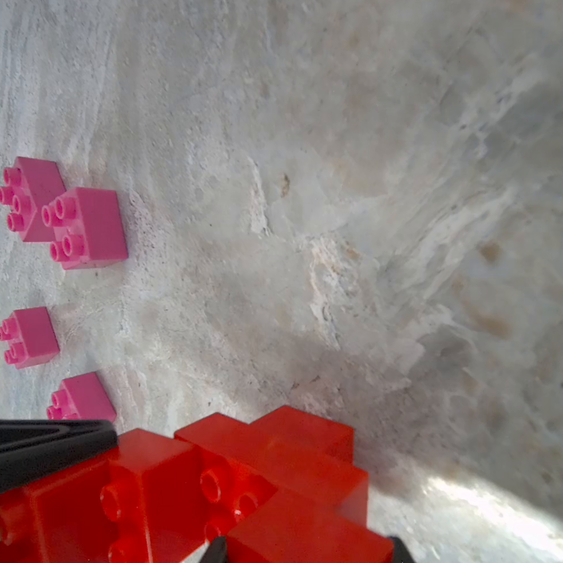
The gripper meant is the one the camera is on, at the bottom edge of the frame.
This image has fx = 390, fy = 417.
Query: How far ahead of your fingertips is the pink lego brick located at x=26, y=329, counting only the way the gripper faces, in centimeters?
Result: approx. 16.7 cm
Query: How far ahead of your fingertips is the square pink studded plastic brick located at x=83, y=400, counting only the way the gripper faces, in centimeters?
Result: approx. 12.3 cm
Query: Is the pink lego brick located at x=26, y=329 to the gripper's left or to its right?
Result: left
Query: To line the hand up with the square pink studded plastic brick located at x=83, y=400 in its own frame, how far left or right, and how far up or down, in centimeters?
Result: left 13.8 cm; down 4.3 cm
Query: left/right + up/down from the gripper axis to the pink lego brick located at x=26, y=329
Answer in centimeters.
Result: left 19.5 cm; down 2.1 cm
